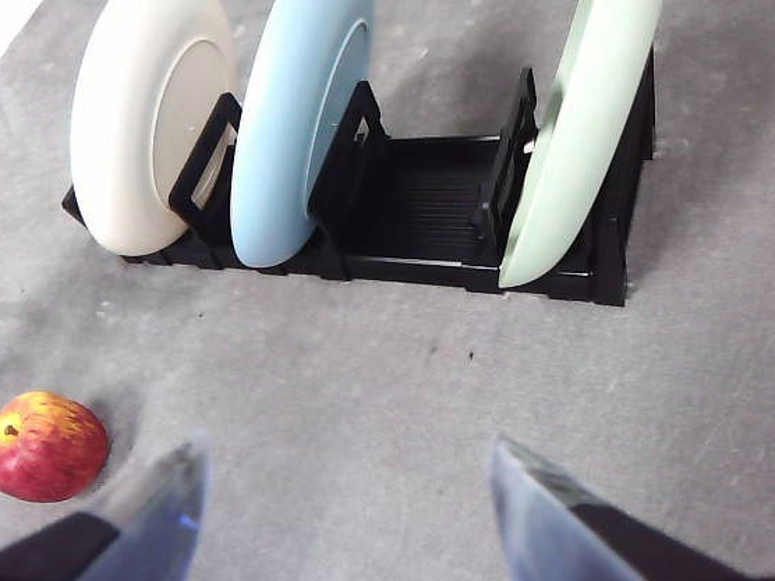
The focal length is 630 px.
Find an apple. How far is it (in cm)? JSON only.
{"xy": [42, 445], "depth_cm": 39.5}
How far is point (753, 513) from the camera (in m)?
0.286
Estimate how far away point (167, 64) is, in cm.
38.4
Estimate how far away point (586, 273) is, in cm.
34.8
